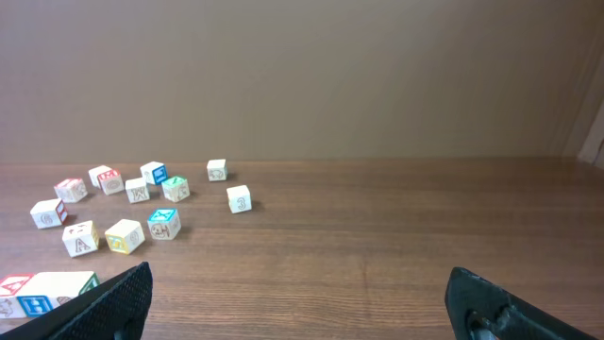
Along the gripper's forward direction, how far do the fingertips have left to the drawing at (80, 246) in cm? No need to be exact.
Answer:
23
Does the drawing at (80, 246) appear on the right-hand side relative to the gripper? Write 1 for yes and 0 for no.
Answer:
0
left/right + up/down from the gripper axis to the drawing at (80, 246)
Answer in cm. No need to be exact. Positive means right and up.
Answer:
(-27, -17)
